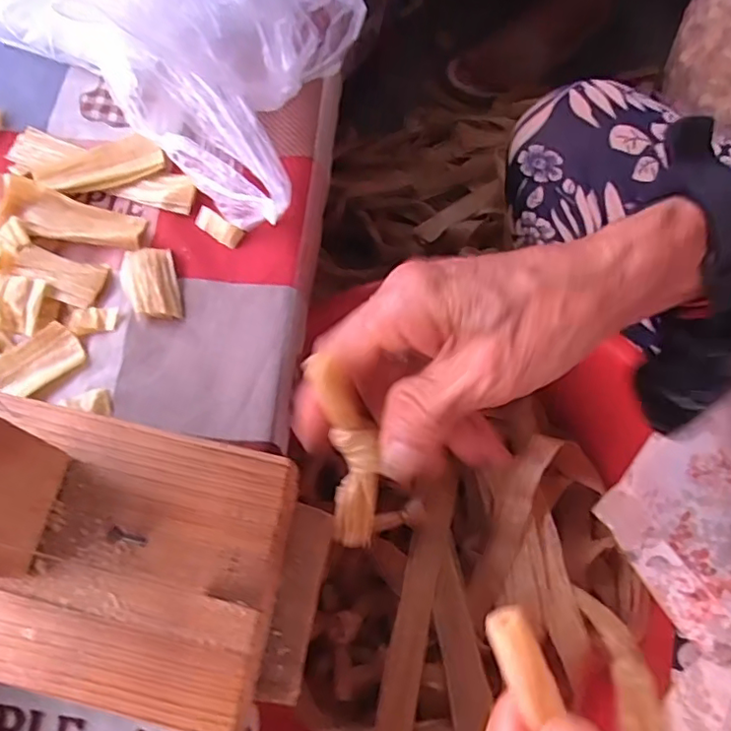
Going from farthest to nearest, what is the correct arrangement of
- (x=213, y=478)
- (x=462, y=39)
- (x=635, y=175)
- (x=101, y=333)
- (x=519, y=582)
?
(x=462, y=39) → (x=519, y=582) → (x=635, y=175) → (x=101, y=333) → (x=213, y=478)

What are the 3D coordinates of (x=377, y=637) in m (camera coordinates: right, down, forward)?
(0.009, 0.190, 0.405)

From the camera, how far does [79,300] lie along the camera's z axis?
271mm

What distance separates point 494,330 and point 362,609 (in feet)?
0.948

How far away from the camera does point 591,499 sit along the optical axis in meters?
0.415

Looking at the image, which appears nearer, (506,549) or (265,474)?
(265,474)

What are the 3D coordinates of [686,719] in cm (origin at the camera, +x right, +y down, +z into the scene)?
(15.0, 16.5, 27.2)

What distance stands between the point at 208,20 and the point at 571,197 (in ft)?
0.731

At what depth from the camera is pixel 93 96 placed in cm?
32.9

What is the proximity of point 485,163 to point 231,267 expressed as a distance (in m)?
0.483

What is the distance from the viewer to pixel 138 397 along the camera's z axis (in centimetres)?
25.8

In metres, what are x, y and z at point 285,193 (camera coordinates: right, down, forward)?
(-0.038, -0.082, 0.279)

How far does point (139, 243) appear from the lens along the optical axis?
28.5 centimetres

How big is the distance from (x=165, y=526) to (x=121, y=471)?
26 mm

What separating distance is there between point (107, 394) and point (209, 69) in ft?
0.511

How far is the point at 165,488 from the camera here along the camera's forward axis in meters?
0.202

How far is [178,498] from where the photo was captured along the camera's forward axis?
7.90 inches

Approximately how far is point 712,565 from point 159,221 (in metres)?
0.332

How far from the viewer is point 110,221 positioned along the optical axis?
0.950 feet

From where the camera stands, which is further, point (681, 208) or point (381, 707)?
point (381, 707)

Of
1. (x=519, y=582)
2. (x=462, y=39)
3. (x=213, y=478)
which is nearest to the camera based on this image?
(x=213, y=478)

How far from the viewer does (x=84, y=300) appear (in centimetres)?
27.2

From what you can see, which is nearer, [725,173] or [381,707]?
[725,173]
